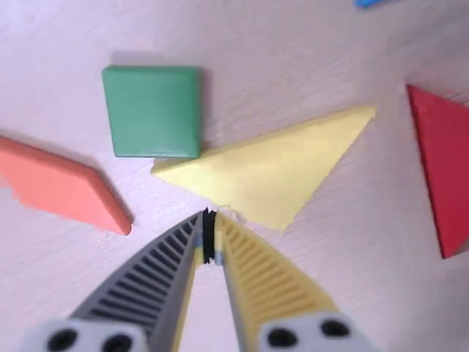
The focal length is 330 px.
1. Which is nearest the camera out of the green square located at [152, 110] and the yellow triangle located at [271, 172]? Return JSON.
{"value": "green square"}
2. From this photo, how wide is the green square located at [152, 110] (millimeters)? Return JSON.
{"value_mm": 35}
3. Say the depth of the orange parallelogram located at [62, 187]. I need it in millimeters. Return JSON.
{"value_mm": 139}
